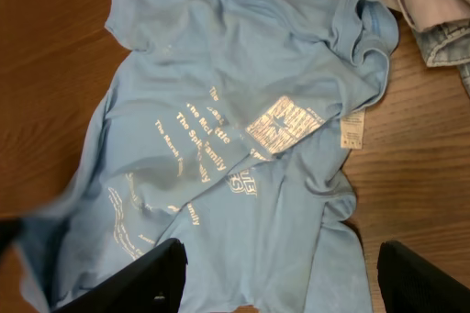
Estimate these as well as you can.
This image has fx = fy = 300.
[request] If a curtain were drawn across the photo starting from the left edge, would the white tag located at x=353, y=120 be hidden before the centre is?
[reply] No.
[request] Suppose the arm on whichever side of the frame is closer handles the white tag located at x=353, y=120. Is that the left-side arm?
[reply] No.
